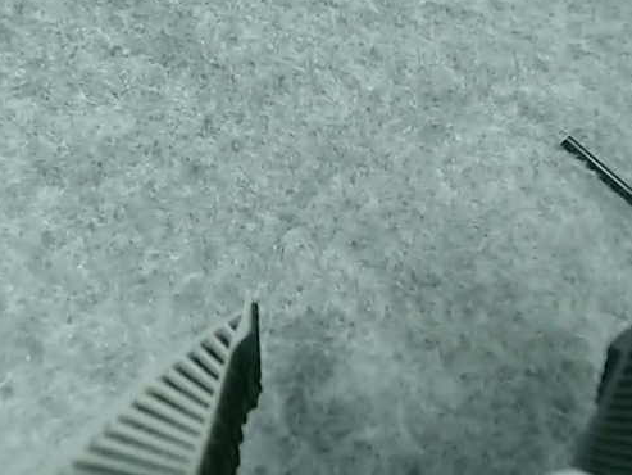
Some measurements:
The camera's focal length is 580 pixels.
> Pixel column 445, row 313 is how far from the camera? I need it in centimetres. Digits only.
17.5
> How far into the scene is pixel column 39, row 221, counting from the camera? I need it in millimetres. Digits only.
164
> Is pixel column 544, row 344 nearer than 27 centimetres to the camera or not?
yes
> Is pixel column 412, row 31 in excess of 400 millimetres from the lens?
no
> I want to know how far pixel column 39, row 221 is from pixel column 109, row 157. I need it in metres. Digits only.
0.027
